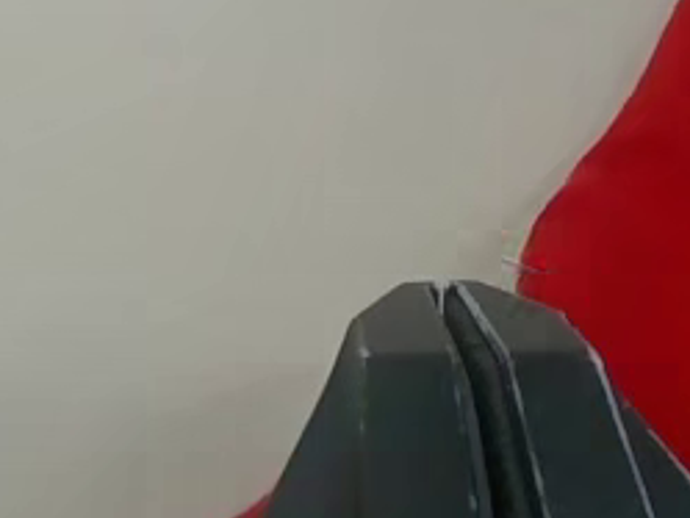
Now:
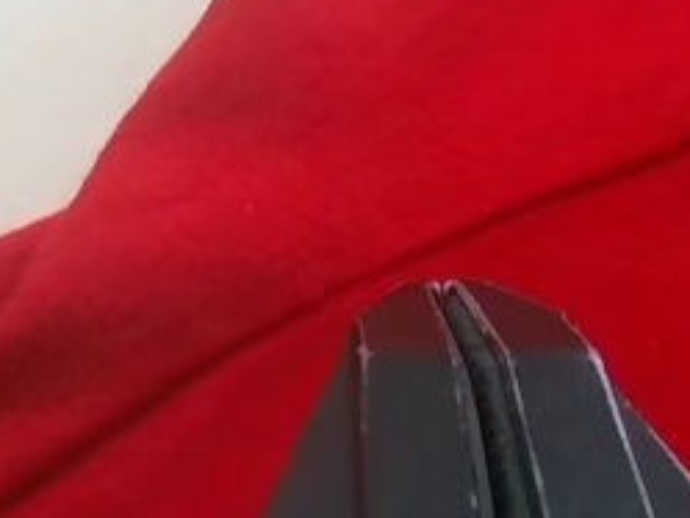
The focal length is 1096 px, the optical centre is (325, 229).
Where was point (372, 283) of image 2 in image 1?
hidden
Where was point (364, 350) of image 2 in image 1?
on the gripper
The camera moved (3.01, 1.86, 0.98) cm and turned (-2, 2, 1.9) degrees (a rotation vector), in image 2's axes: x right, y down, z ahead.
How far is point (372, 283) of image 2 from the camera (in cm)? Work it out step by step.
Same point in image 1: hidden, so can't triangulate
Estimated depth ≈ 10.9 cm
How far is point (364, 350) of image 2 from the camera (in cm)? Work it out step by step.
Same point in image 1: it moves with the camera, so can't triangulate
Estimated depth ≈ 7.4 cm
